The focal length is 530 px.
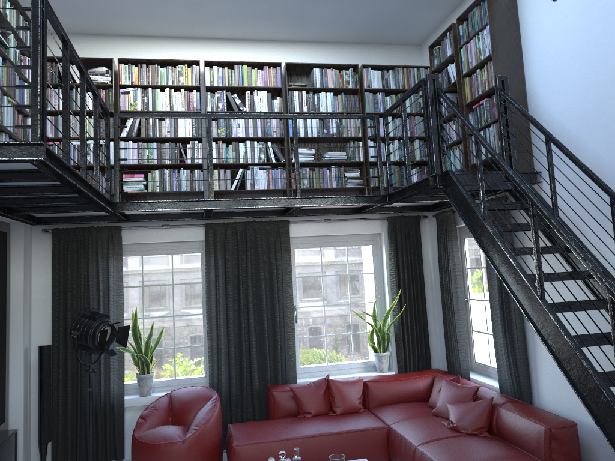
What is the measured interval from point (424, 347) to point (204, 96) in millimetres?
3818

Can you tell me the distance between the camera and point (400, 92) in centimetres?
634

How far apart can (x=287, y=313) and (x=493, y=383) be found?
2.21 metres

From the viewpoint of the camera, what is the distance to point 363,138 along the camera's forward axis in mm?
6056

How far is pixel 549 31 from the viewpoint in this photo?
4.26 metres

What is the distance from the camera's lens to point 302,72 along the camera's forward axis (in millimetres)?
6312

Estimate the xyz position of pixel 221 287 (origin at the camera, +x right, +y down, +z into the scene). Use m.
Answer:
(-0.93, 0.84, 5.71)

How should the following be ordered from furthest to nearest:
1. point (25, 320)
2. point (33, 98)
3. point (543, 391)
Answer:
point (25, 320) > point (543, 391) > point (33, 98)

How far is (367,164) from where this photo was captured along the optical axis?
20.0 ft

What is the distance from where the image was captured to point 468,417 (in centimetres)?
452

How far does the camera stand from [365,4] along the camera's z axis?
5.54 m

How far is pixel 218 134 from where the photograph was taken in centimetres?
576

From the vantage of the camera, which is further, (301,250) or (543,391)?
(301,250)

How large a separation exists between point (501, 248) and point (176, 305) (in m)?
3.67

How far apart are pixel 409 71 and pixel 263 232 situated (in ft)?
8.41

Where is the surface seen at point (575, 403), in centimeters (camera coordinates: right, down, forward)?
(206, 150, 409)

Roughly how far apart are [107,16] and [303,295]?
3.66 metres

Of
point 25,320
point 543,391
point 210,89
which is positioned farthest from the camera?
point 210,89

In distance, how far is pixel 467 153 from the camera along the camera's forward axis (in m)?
5.10

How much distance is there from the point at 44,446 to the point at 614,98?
225 inches

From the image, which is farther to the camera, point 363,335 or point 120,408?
point 363,335

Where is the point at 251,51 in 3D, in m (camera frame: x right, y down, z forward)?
(-0.65, -1.85, 6.23)

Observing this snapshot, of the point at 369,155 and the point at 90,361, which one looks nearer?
the point at 90,361
